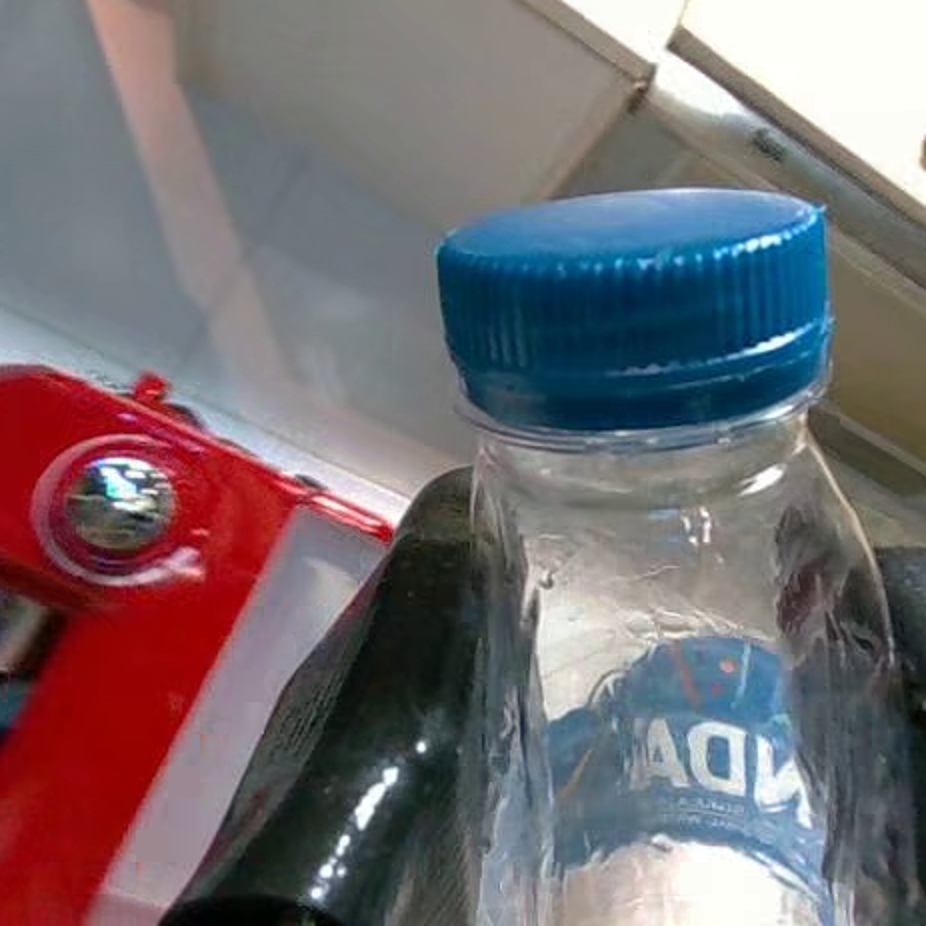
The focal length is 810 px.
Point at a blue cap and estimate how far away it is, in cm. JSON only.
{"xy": [671, 307], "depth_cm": 5.8}
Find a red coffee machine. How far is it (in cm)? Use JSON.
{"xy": [137, 567], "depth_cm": 39.0}
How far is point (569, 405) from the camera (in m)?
0.062
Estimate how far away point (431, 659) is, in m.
0.062
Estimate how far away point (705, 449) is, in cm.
6.4
